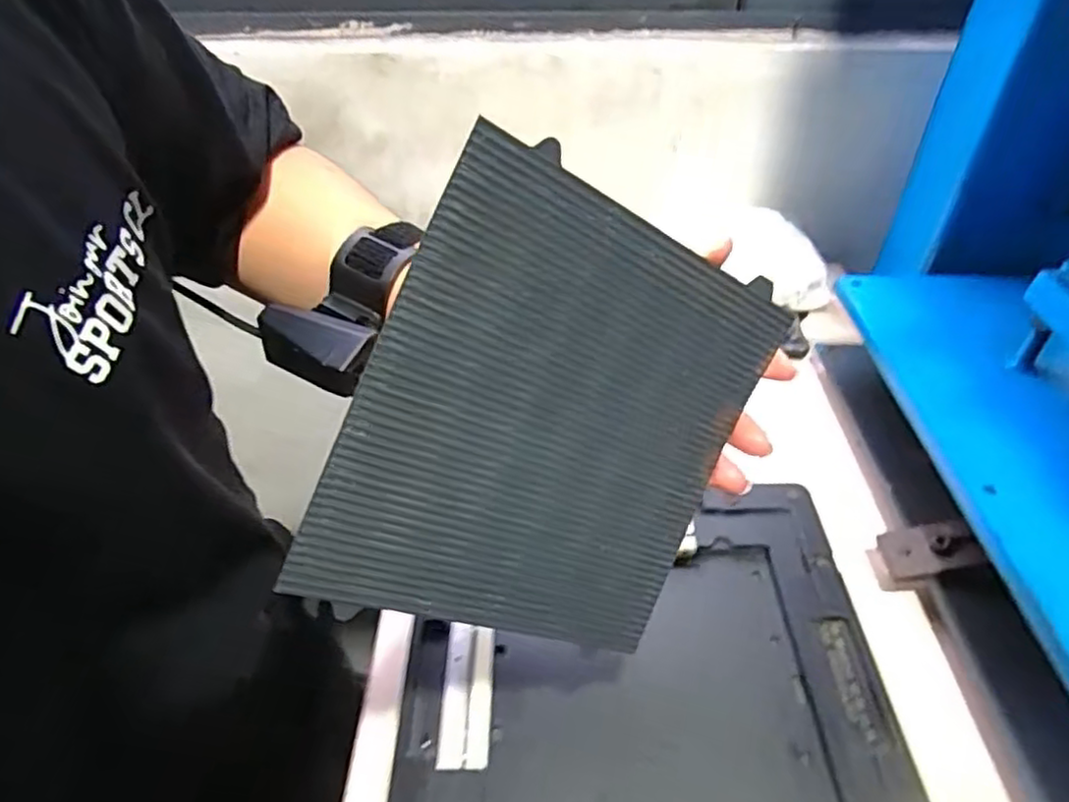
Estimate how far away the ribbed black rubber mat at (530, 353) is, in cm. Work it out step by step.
Edges: (534, 147), (317, 600)
Real size ≈ 21.8 cm
Size in pixels = √((534 − 317)² + (600 − 147)²) = 502 px
Focal length ≈ 670 px
Depth = focal length × real size ÷ size in pixels = 670 × 21.8 ÷ 502 = 29.1 cm
